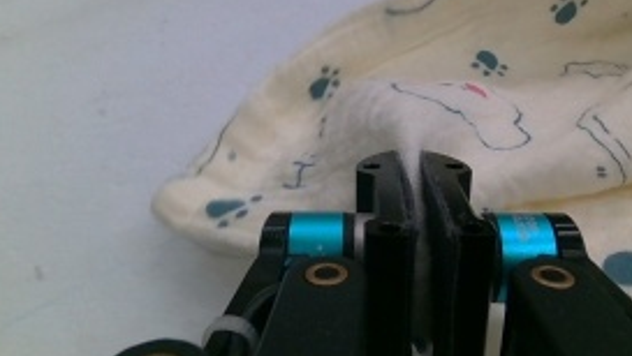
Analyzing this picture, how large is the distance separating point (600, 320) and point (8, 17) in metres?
0.282

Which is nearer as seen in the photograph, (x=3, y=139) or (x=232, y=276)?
(x=232, y=276)

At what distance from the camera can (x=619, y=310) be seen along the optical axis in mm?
61

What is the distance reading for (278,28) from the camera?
242 millimetres

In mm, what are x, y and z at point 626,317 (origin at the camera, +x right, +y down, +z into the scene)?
(39, 18, 60)

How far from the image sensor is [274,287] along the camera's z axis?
0.256 ft

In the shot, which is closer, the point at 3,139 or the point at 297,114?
the point at 297,114

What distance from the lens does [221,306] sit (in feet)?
0.512

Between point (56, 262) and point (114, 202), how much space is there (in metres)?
0.026

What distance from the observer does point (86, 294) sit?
160mm

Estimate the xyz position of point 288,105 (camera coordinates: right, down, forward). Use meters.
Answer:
(-0.009, -0.026, 0.181)

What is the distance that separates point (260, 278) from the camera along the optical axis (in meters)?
0.080

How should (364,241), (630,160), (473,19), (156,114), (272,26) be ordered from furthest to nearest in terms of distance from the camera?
1. (272,26)
2. (156,114)
3. (473,19)
4. (630,160)
5. (364,241)

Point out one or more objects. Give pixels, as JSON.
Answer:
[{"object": "cloth", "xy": [517, 114]}]

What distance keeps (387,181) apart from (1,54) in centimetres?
21.4

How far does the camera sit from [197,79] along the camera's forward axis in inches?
8.71

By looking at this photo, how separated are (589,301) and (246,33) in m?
0.208

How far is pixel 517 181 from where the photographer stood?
0.443 feet
